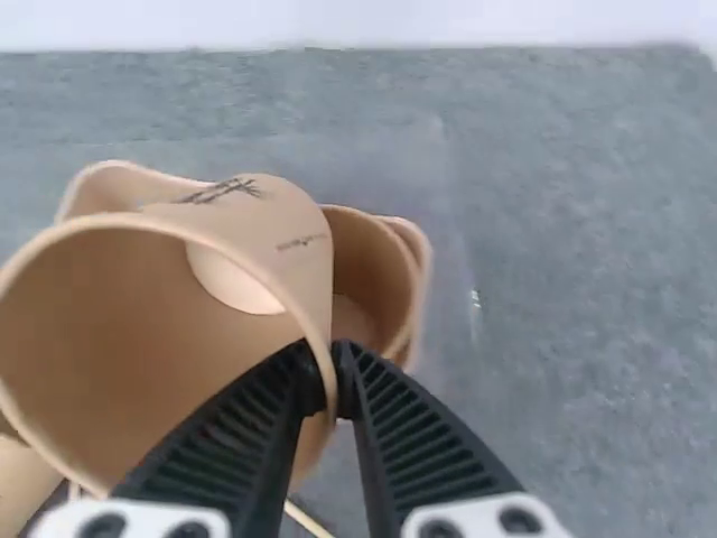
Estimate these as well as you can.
- pixel (234, 485) camera depth: 0.084m
- pixel (72, 130) camera depth: 0.399m
- pixel (316, 373) camera depth: 0.120m
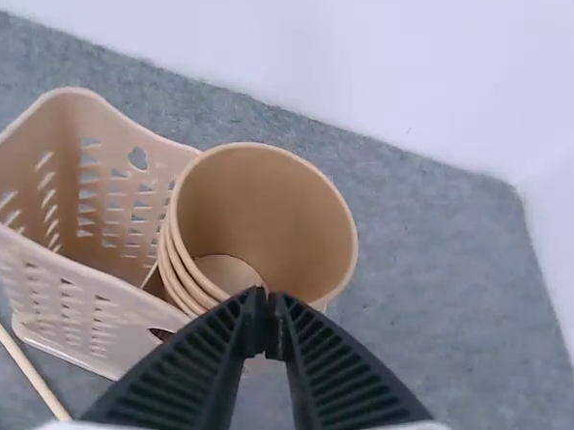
- pixel (470, 184) camera depth: 0.544m
- pixel (300, 66) camera depth: 0.452m
- pixel (137, 27) camera depth: 0.420m
